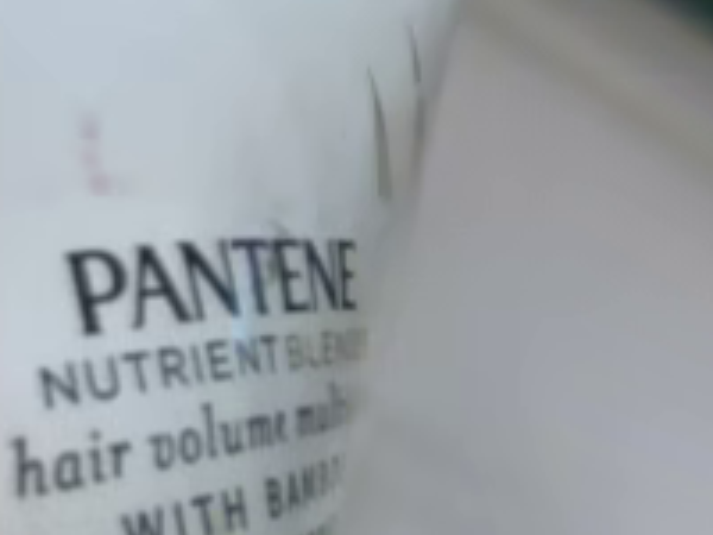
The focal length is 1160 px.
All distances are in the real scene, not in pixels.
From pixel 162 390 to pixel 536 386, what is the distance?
0.48 metres

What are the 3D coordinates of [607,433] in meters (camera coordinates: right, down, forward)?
(0.109, 0.075, 0.556)

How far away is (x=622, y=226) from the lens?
592 mm

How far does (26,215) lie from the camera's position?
0.07 meters

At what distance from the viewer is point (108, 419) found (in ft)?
0.24

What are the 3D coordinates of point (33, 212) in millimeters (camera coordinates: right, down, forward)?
(-20, -3, 71)

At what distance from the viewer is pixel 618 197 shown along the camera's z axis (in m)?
0.60

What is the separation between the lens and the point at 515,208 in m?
0.58

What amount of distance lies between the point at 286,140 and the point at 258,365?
0.053 ft

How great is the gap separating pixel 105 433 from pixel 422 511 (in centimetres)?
54.5

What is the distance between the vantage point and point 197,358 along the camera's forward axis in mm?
77

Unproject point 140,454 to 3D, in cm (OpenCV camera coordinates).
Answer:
(-1.4, 1.2, 7.4)

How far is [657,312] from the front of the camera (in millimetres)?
583

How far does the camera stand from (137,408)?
0.242 feet

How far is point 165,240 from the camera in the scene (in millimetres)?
75
